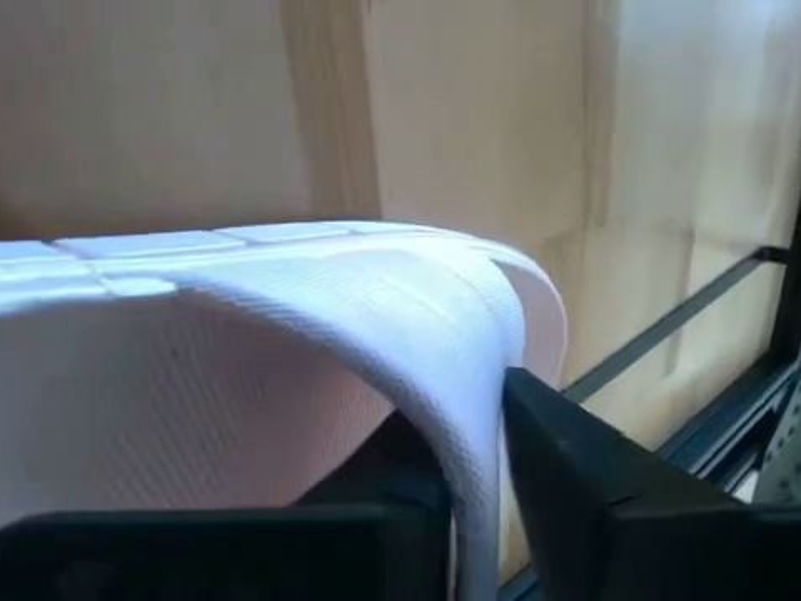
Input: Operator check: the pink slide left or right of TCP?
Output: left
Input: how far away is the pink slide from the camera in this shot
A rough figure will do.
Output: approximately 10 centimetres
